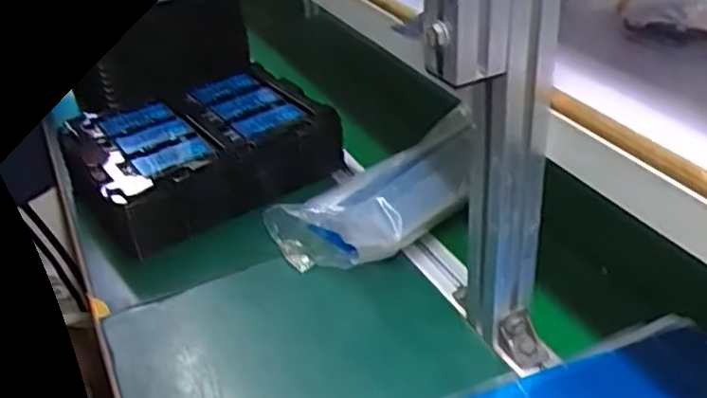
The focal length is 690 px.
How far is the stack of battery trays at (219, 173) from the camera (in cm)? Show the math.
Edges: (87, 207), (329, 106)
Real size ≈ 30.8 cm
Size in pixels = √((329 − 87)² + (207 − 106)²) = 262 px
Distance from the camera = focal length × real size / size in pixels = 690 × 30.8 / 262 = 81.1 cm
